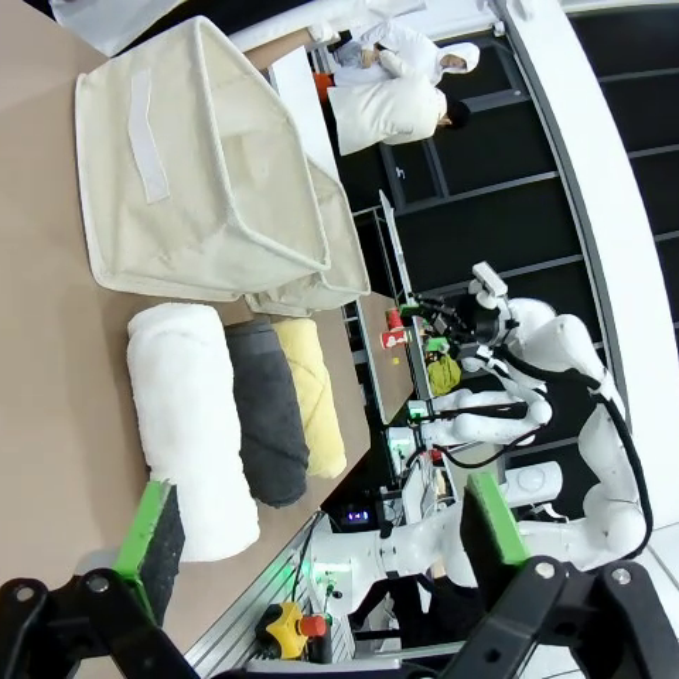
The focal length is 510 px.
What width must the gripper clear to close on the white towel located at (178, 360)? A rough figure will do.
8 cm
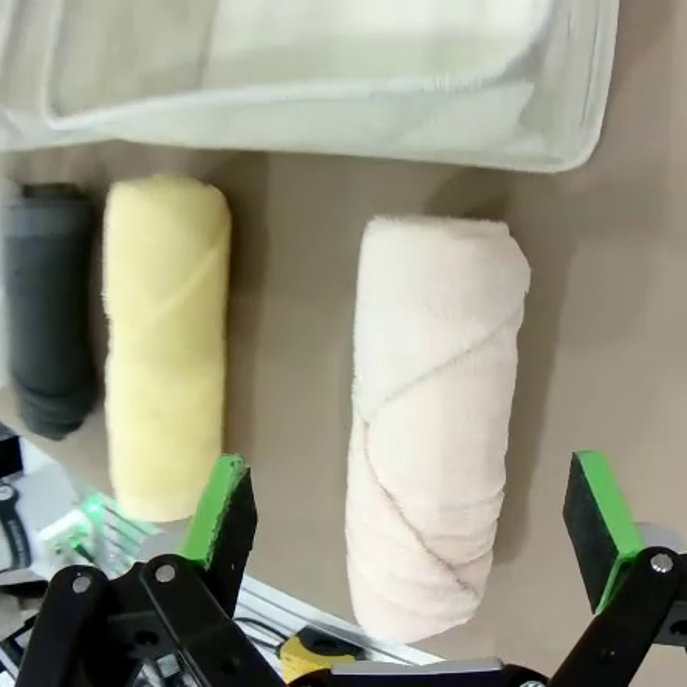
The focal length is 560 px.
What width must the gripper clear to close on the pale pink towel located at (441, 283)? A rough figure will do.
7 cm
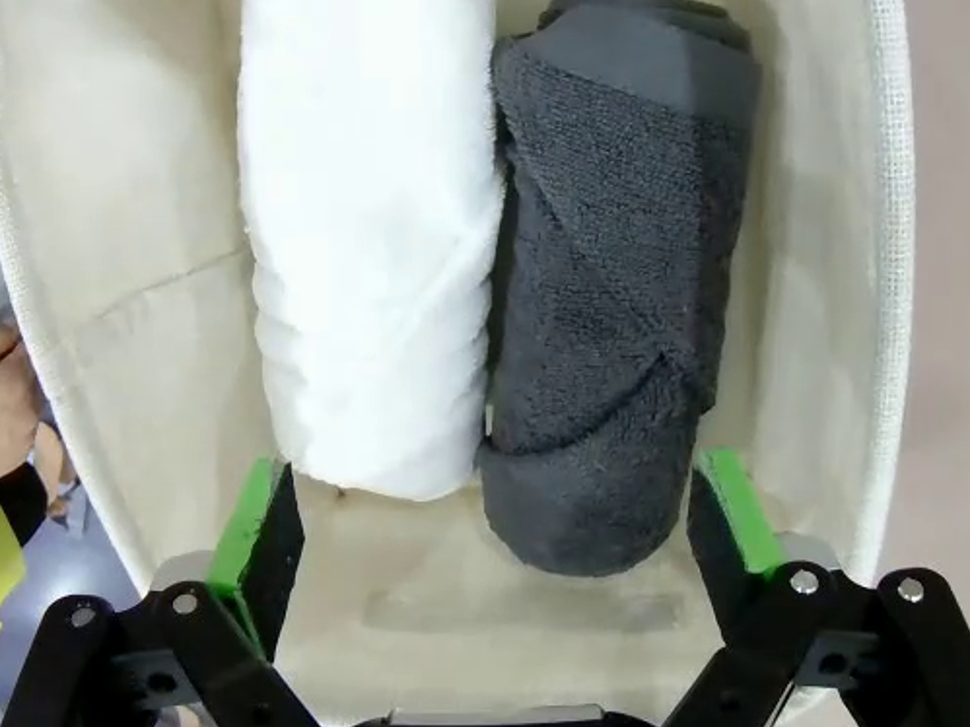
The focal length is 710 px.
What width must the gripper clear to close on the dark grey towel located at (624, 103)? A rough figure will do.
7 cm
